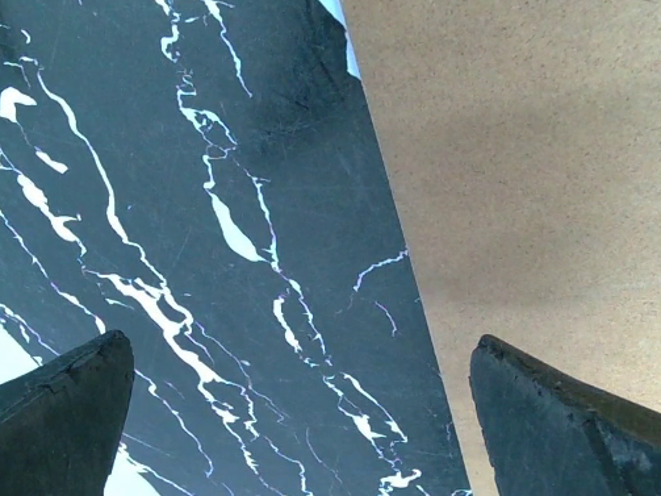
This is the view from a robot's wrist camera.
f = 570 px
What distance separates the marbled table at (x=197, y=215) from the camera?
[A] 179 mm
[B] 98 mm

[A] 179 mm

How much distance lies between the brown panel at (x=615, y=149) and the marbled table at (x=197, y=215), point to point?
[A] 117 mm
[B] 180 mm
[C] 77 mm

[A] 117 mm

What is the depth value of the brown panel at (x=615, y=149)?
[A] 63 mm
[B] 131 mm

[B] 131 mm

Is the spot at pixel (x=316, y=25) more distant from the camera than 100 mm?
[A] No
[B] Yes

[B] Yes

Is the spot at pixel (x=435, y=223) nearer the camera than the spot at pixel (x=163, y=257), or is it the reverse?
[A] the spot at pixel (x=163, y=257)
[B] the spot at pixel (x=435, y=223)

[B] the spot at pixel (x=435, y=223)

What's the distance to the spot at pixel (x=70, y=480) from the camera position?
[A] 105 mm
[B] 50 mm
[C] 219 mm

[A] 105 mm

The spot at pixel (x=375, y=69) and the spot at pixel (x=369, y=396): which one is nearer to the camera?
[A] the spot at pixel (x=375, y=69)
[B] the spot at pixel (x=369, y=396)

[A] the spot at pixel (x=375, y=69)

